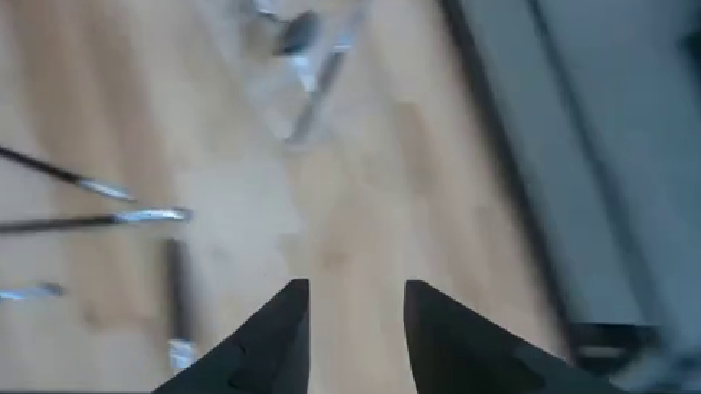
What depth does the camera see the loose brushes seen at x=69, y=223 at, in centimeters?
About 30.5 centimeters.
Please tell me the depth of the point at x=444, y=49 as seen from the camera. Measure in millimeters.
498 millimeters, roughly.
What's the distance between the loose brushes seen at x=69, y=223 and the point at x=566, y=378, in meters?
About 0.329 meters.
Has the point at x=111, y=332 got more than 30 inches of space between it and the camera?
nope
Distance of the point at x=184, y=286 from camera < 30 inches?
yep
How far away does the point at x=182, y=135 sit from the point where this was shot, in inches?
About 14.0 inches.
